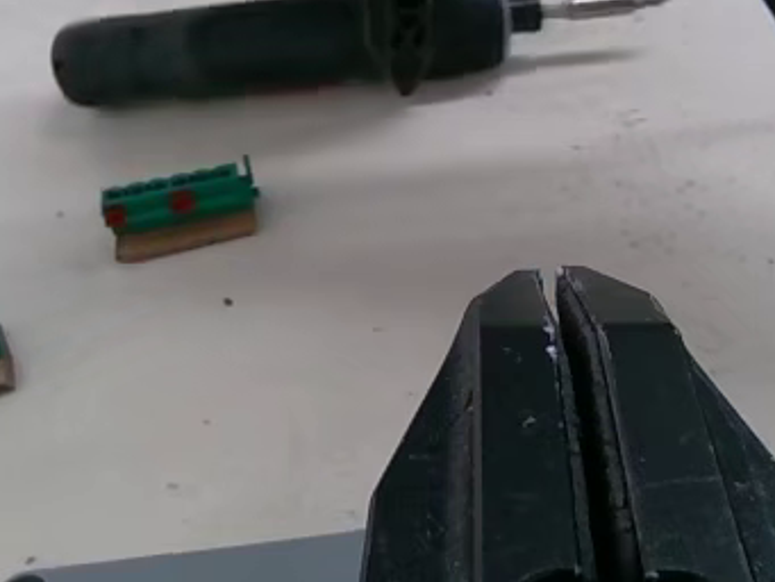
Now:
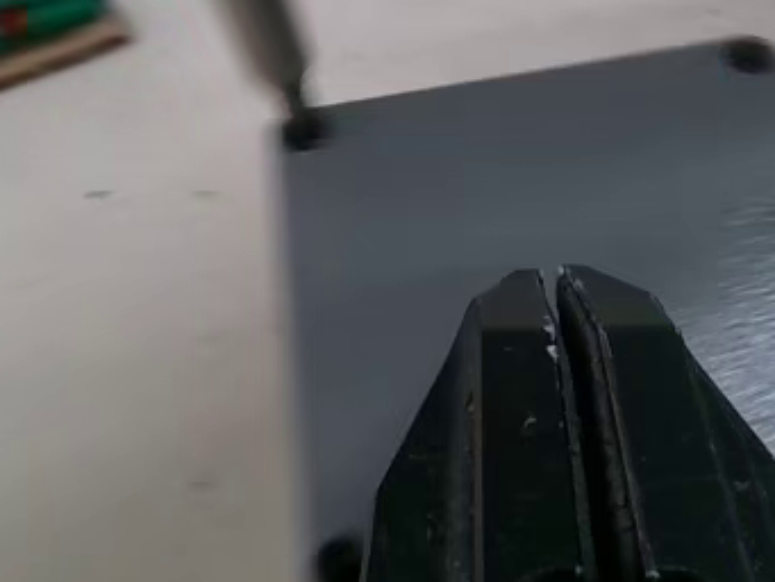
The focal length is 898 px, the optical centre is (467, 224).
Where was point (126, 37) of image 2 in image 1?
[9, 385]
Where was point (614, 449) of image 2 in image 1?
on the gripper
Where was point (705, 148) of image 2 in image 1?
out of view
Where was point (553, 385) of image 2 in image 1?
on the gripper
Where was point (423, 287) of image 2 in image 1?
out of view
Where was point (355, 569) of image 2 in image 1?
on the gripper
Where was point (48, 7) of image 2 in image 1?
out of view
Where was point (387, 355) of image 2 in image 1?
out of view
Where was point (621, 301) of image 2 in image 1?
on the gripper
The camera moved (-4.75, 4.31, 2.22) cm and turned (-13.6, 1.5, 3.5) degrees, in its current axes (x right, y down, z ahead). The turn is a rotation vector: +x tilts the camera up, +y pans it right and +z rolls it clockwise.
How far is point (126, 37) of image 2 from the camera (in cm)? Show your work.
In image 1: (9, 385)
Lens distortion: small
Without the rotation = (9, 385) rotated by (13.6, -1.5, -3.5) degrees = (-8, 199)
Shift in y = 199 − 37 = 162 px
Pixels from centre = 199 − 224 = -25 px
Depth = (focal length × move down − pixels from centre × move ahead) ÷ shift = (898 × 4.31 − (-25) × 2.22) ÷ 162 = (3870.38 − (-55.5)) ÷ 162 = 3925.88 ÷ 162 = 24.2 cm
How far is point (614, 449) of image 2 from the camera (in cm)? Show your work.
In image 1: it moves with the camera, so can't triangulate
Depth ≈ 6.6 cm
